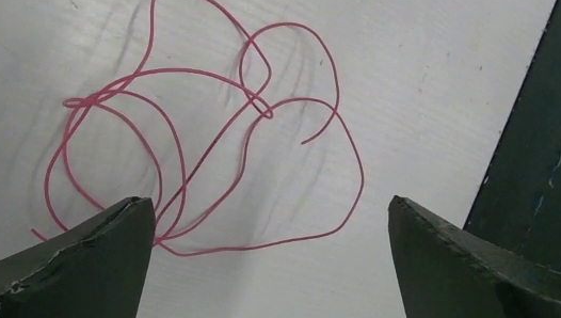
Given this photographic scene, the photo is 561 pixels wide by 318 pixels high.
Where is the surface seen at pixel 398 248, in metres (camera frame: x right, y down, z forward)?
(0.035, 0.027, 0.138)

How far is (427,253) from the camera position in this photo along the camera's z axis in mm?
112

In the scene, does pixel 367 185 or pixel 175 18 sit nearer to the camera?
pixel 175 18

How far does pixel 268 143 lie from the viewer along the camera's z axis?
0.218 m

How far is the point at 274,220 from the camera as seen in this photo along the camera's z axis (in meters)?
0.230

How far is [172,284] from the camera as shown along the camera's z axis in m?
0.211

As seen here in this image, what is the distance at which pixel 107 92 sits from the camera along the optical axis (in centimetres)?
17.9

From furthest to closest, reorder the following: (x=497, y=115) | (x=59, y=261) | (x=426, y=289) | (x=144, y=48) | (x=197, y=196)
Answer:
(x=497, y=115) → (x=197, y=196) → (x=144, y=48) → (x=426, y=289) → (x=59, y=261)

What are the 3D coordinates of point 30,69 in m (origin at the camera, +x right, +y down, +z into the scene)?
(-0.092, -0.033, 0.165)

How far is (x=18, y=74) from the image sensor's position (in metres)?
0.163

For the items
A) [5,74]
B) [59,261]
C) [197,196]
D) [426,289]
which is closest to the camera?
[59,261]

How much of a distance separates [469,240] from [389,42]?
0.520 feet

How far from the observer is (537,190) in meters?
0.329

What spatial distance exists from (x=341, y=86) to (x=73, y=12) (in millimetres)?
127

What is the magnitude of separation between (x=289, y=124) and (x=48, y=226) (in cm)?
11.4

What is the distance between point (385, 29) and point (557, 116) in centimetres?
16.9

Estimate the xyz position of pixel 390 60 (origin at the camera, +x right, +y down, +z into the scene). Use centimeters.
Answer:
(5.8, -5.2, 24.2)

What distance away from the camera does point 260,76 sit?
20.9 centimetres

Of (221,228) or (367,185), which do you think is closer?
(221,228)

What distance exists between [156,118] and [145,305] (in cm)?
8.6

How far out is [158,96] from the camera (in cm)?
18.9

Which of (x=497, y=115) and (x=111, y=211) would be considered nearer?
(x=111, y=211)

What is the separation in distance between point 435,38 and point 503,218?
14.3 cm
